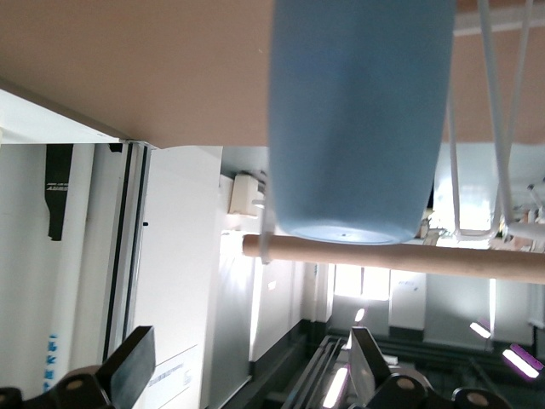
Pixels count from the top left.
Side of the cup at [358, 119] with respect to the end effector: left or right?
Easy: right.
